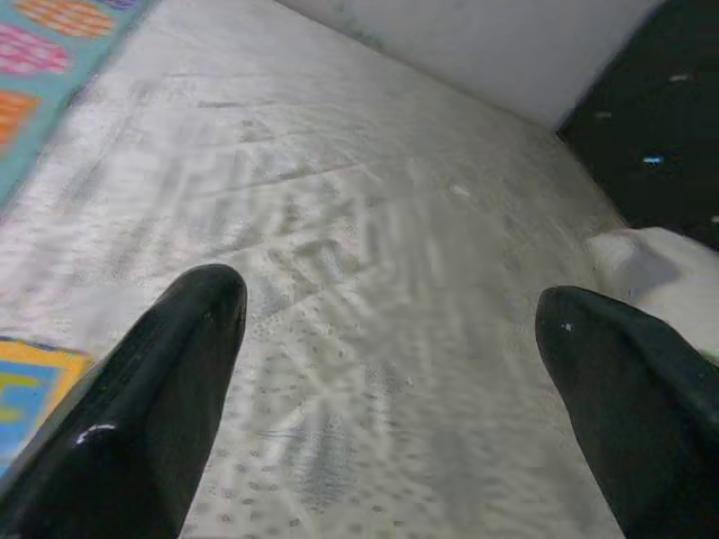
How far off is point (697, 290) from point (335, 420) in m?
0.639

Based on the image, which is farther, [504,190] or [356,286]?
[504,190]

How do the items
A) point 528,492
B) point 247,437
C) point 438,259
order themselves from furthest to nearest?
1. point 438,259
2. point 528,492
3. point 247,437

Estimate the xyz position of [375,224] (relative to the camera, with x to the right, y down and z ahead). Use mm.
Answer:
(16, -70, 691)

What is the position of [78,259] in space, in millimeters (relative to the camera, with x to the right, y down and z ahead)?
(-268, -10, 426)

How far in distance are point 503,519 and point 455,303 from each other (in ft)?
0.922

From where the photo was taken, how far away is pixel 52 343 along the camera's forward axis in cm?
36.5

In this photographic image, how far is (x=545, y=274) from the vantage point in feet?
2.725

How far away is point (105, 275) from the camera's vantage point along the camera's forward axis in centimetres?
42.8

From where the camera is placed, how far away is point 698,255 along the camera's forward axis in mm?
833

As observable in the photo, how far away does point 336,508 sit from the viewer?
37.7cm

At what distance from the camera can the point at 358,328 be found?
52.7 centimetres

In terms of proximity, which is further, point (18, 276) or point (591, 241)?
point (591, 241)

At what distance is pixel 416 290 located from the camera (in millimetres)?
623

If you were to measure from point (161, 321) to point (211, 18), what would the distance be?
1.048 meters

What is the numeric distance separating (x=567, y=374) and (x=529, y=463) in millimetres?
473

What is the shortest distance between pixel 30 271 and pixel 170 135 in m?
0.285

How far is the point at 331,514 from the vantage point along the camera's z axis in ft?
1.218

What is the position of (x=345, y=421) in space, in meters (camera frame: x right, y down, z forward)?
(-0.019, 0.144, 0.436)

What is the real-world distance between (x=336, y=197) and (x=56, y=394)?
1.482 ft

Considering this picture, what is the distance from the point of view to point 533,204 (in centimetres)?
103.5

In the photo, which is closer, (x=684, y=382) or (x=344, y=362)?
(x=684, y=382)

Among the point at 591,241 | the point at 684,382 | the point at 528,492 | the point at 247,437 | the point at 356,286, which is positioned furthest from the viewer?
the point at 591,241
